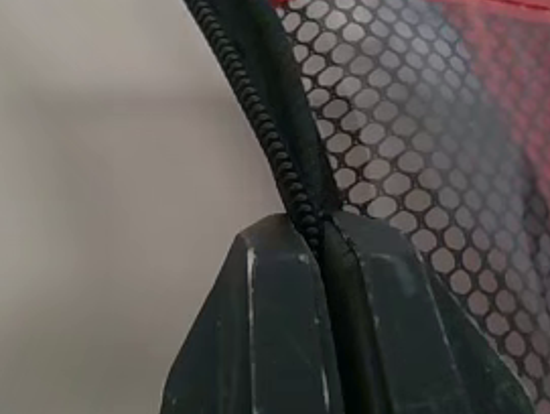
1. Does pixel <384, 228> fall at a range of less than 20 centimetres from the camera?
yes
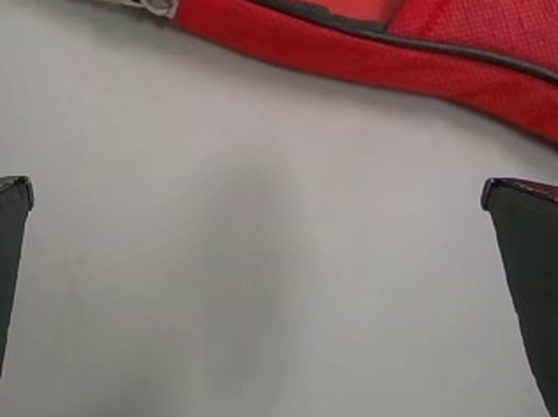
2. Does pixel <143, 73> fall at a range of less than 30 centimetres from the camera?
yes
